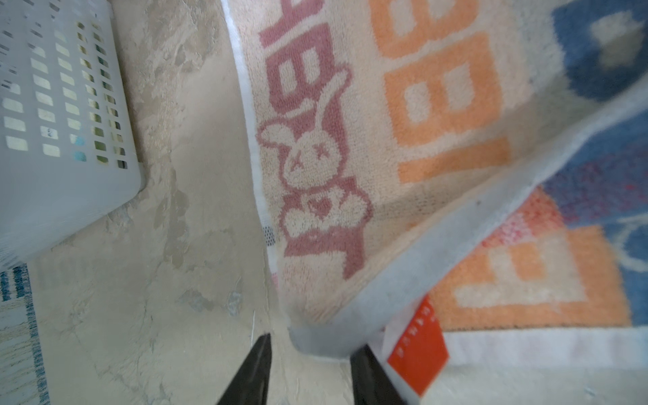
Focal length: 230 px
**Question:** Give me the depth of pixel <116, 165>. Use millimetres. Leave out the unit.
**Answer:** 170

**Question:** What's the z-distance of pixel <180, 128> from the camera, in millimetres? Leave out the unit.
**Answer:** 179

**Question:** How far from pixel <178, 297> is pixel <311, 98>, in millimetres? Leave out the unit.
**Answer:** 175

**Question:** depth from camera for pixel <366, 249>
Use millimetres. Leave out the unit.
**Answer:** 111

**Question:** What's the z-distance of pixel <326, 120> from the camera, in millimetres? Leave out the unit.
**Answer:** 122

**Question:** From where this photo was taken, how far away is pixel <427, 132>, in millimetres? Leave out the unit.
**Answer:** 102

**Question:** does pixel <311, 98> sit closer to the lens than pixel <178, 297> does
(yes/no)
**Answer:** yes

